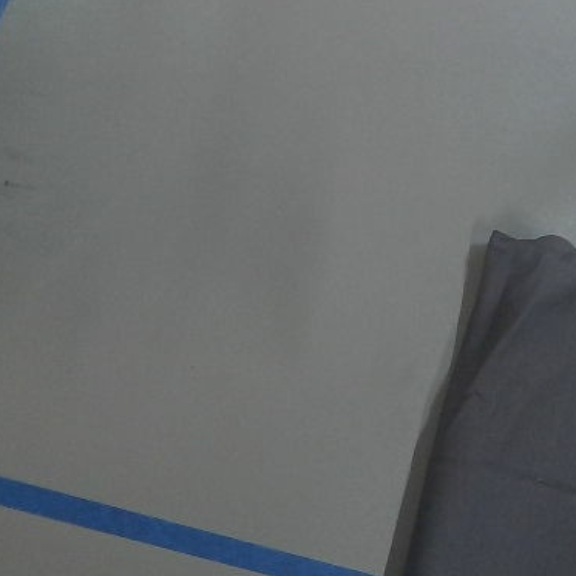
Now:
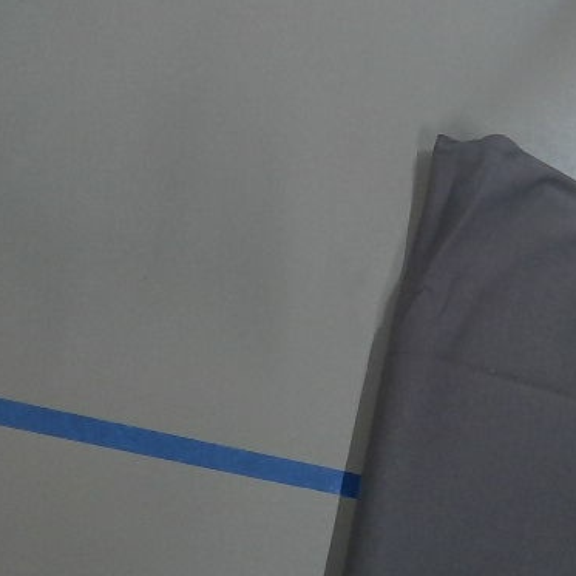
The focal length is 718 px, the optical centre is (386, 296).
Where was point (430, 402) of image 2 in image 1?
[473, 509]
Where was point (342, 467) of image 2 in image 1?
[380, 573]
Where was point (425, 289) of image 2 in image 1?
[473, 389]
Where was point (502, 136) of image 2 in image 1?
[559, 237]
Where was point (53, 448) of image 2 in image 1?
[91, 543]
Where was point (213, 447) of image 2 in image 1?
[252, 548]
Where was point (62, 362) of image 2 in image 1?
[105, 453]
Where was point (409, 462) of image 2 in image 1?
[450, 573]
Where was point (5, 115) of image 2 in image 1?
[64, 197]
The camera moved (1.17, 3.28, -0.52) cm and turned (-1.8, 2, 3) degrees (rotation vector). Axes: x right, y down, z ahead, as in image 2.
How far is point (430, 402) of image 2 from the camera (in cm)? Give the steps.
Match in image 1: (473, 509)
Lens distortion: small
Without the rotation = (473, 509) rotated by (1.8, -2, -3) degrees = (457, 480)
Disparity in y = 480 - 402 = 78 px
Pixels from centre = 480 - 296 = 184 px
Depth = (focal length * move down - pixels from centre * move ahead) / disparity = (718 * 3.28 - 184 * (-0.52)) / 78 = (2355.04 - (-95.68)) / 78 = 2450.72 / 78 = 31.4 cm
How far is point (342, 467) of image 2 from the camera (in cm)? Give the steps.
Match in image 1: (380, 573)
Lens distortion: small
Without the rotation = (380, 573) rotated by (1.8, -2, -3) degrees = (369, 548)
Disparity in y = 548 - 467 = 81 px
Pixels from centre = 548 - 296 = 252 px
Depth = (focal length * move down - pixels from centre * move ahead) / disparity = (718 * 3.28 - 252 * (-0.52)) / 81 = (2355.04 - (-131.04)) / 81 = 2486.08 / 81 = 30.7 cm
